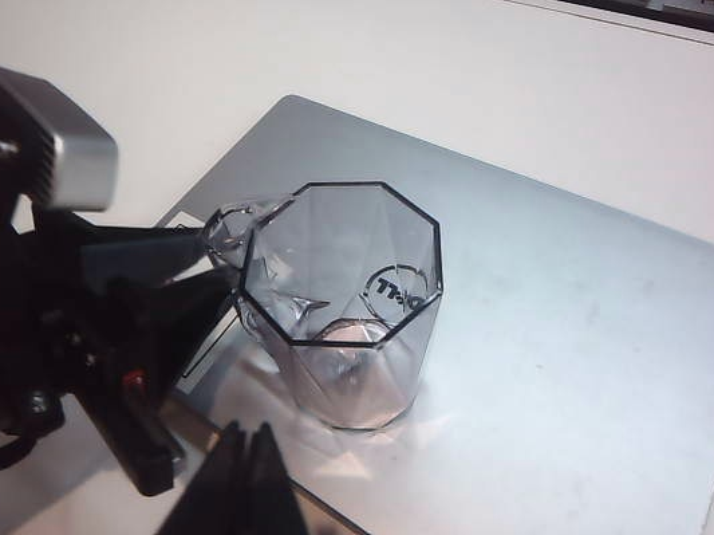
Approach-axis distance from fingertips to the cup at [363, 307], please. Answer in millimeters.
around 189 mm
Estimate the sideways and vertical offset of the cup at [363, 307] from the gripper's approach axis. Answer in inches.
1.4 in right / 5.2 in down
